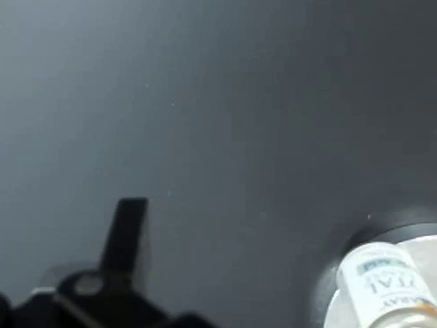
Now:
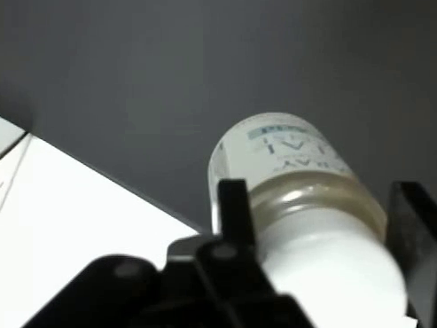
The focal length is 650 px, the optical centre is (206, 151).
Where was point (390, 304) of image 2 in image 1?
moved
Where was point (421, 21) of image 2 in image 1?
hidden
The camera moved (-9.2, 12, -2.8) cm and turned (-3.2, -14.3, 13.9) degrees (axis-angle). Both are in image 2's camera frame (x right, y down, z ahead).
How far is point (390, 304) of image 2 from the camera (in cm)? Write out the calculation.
Match in image 1: it moved, so can't triangulate
Estimated depth ≈ 15.8 cm
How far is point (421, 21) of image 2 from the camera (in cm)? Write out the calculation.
Match in image 1: hidden, so can't triangulate
Estimated depth ≈ 46.6 cm
